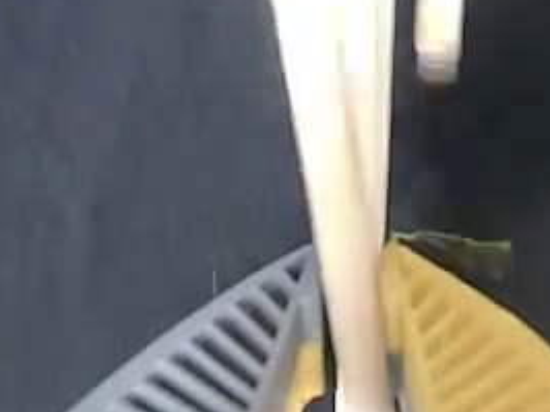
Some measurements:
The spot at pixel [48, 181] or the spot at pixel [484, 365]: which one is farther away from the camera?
spot at pixel [48, 181]
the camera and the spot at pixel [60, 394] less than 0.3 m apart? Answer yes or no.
Yes
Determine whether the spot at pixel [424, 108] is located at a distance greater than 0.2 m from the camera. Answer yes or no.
No
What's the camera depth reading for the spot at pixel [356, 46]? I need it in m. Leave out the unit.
0.115
